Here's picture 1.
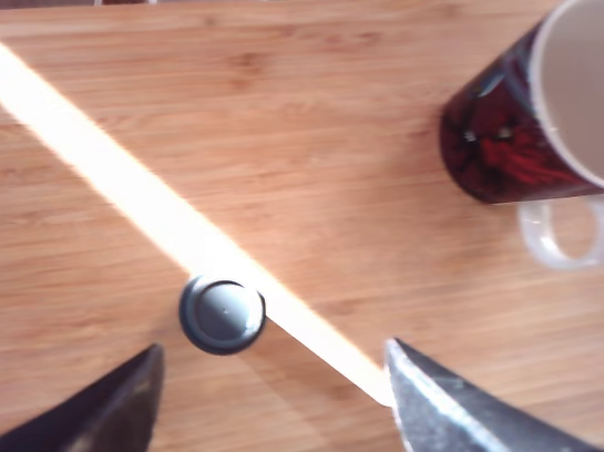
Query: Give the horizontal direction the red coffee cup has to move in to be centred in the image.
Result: left
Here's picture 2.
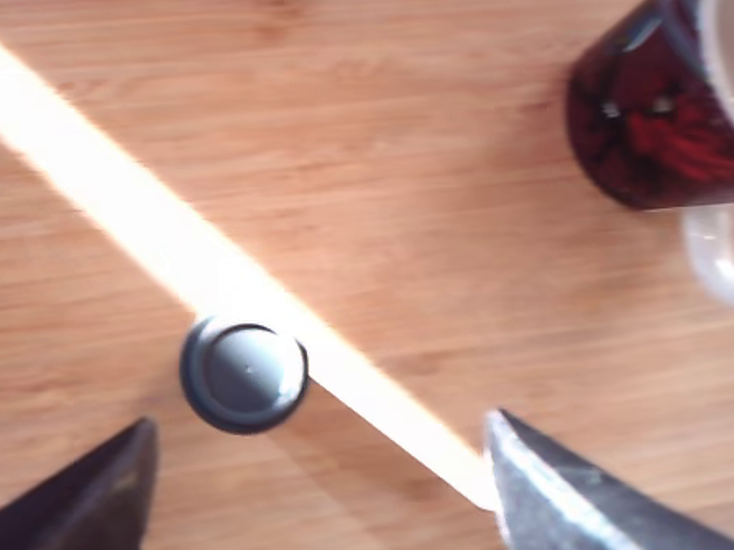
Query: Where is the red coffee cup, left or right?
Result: right
